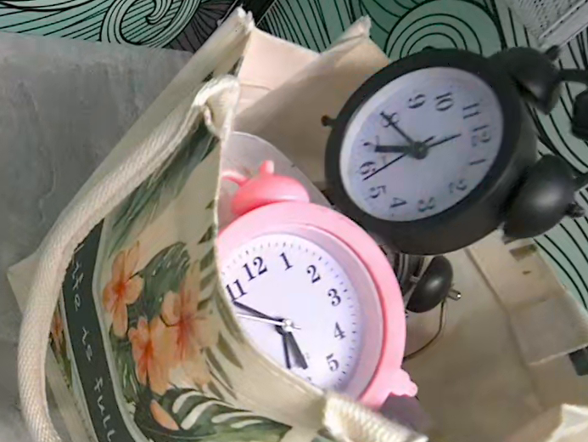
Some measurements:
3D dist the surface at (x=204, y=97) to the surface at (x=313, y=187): 0.143m
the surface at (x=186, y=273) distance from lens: 0.223m
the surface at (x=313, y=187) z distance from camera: 0.385m
